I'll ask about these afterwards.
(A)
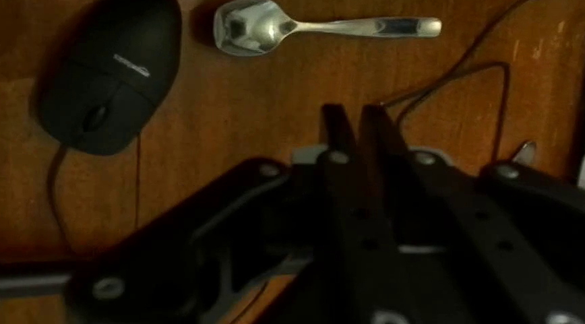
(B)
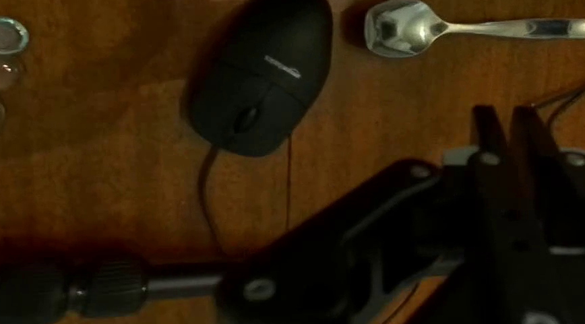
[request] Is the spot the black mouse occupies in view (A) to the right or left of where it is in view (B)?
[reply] left
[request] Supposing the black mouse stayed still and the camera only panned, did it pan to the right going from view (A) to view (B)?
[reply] no
